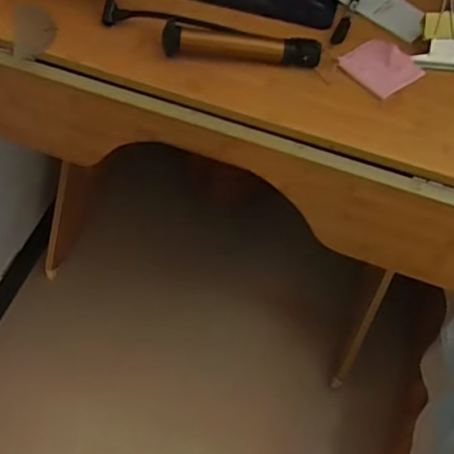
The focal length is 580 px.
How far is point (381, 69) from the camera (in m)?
0.72
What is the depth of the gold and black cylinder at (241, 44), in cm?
70.8
